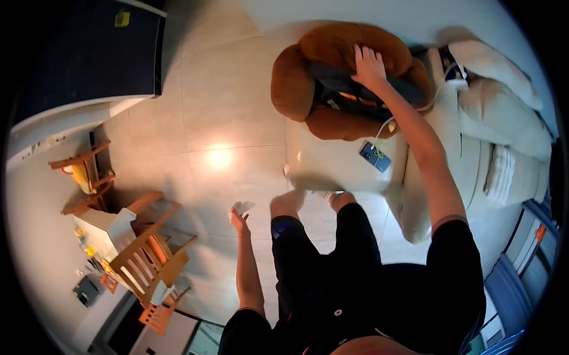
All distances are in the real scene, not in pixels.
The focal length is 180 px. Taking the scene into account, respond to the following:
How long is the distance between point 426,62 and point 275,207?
94.2 centimetres

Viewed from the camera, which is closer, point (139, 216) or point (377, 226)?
point (377, 226)

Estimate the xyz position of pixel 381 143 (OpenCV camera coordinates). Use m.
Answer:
(0.454, -0.190, 0.759)

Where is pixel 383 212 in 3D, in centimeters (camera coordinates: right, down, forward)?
(76.2, 22.6, 125.1)

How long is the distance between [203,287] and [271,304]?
1.94 m

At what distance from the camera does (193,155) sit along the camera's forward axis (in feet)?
4.31

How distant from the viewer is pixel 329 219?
1337mm

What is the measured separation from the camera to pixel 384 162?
79.3cm

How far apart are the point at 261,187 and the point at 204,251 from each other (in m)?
1.04

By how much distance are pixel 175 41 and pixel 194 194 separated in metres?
1.39

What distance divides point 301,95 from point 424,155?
0.46m

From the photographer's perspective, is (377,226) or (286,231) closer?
(286,231)

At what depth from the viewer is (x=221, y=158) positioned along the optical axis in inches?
50.23

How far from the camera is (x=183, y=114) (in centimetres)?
120.2

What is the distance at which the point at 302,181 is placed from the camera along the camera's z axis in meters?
0.95

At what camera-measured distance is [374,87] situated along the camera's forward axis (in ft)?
1.33

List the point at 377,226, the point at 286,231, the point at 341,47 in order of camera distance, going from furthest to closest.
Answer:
the point at 377,226 → the point at 286,231 → the point at 341,47

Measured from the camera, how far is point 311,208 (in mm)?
1268

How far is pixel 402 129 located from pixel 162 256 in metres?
1.74

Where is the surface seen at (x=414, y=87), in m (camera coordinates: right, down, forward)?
(0.423, -0.313, 0.419)

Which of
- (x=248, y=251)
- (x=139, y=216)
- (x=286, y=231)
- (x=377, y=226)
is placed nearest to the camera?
(x=248, y=251)

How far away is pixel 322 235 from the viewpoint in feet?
4.47
